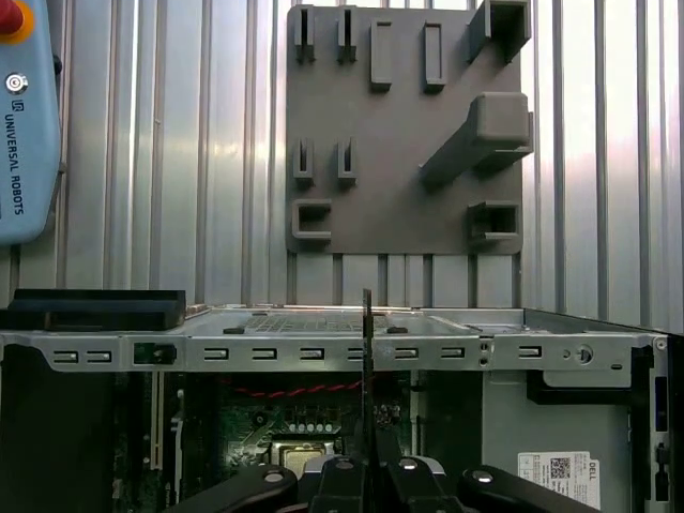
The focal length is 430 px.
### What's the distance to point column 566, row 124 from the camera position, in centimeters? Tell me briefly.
The camera is separated from point column 566, row 124 by 38.2 cm.

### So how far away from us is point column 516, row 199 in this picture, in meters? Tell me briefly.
Point column 516, row 199 sits 0.371 m from the camera.

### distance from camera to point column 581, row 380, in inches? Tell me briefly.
From the viewpoint of this photo, point column 581, row 380 is 8.0 in away.

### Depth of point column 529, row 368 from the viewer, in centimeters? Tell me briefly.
Looking through the camera, point column 529, row 368 is about 20.2 cm away.

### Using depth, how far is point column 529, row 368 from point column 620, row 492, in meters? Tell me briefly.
The 3D distance between point column 529, row 368 and point column 620, row 492 comes to 0.086 m.

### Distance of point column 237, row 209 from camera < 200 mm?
no

